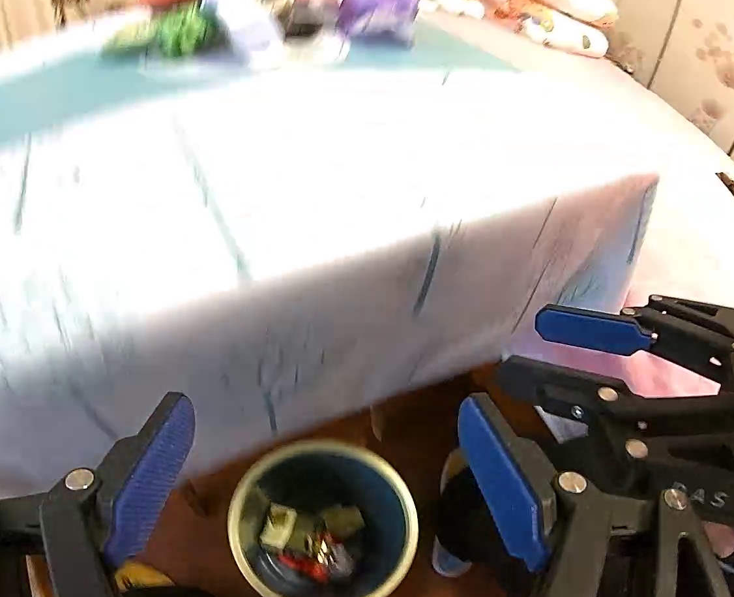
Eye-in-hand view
Q: distance between the spot at [62, 336] and the spot at [215, 244], in centimeters?
Approximately 7.0 cm.

In this picture, how far from the camera is the spot at [344, 93], in centimeters?
It's 25.7 cm away.

What's the z-distance of the spot at [215, 244] from the camera, in centimeters?
15.0 cm, roughly.

Would you say the spot at [444, 181] sits under 10 cm away from the camera?
no

For this image, determine the depth of the spot at [74, 374]. (Unit: centimeters)
The depth is 11.6 cm.

Guess how far the spot at [62, 336] is from the lens. (Unit: centimeters)
Roughly 11.2 cm from the viewpoint.

